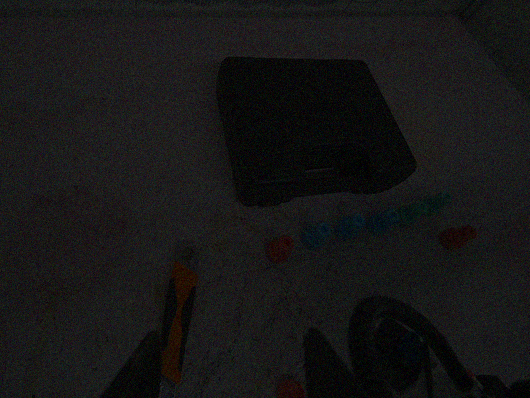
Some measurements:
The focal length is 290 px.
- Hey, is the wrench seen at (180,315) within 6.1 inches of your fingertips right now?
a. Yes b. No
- b.
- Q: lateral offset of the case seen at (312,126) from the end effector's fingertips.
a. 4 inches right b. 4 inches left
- a.
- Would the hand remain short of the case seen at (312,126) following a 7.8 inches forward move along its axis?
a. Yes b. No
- a.
